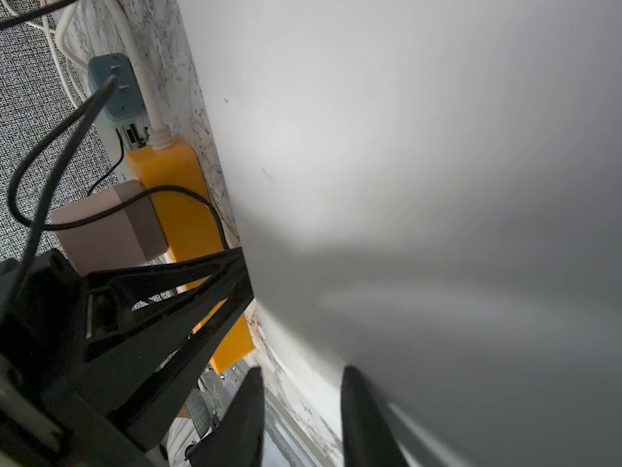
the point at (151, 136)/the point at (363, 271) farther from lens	The point at (151, 136).
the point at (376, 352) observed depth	3.5 inches.
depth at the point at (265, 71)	2.4 inches.
